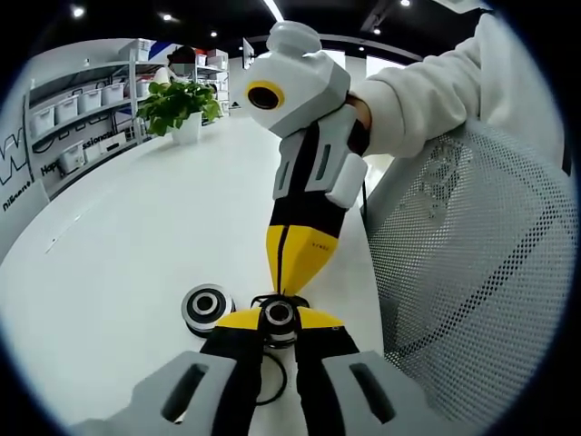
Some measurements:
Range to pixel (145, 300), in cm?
14 centimetres
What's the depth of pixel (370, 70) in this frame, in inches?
149 inches
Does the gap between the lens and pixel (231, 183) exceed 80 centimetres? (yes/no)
no
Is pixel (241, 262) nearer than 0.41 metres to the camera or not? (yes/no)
yes
